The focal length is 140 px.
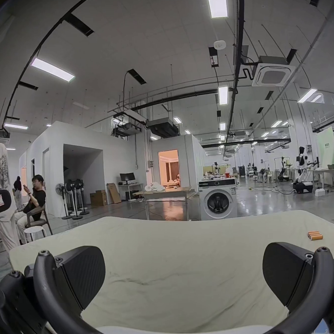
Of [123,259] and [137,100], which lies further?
[137,100]

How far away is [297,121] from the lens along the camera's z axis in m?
4.56

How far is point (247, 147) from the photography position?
762.2 centimetres

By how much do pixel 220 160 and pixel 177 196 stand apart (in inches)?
268.18

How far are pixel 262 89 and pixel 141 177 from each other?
322.91 inches

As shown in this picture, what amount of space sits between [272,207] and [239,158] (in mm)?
5603

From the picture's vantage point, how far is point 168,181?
25.786 feet

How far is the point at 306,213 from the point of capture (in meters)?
0.67

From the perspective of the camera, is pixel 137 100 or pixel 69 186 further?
pixel 137 100

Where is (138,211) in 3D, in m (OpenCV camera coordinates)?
(-0.874, 1.332, 4.066)

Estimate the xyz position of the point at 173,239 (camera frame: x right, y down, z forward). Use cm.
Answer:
(2.9, 44.9, 80.1)

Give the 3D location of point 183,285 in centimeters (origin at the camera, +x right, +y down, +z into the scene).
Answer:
(4.5, 41.9, 38.2)

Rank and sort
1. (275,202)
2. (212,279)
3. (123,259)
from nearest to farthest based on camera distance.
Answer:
(212,279) → (123,259) → (275,202)

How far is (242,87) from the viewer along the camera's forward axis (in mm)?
5913

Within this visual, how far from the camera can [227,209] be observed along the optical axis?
2.00 metres

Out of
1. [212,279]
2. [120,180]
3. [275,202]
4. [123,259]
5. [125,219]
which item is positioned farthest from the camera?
[120,180]

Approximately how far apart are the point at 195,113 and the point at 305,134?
6.84 metres

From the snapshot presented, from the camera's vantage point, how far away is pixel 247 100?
7080mm

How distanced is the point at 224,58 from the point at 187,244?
20.401 feet

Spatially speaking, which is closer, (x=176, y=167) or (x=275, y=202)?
(x=275, y=202)

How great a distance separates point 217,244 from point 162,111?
888.2cm

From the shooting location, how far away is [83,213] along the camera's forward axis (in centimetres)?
403.4

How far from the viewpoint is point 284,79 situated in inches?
93.27
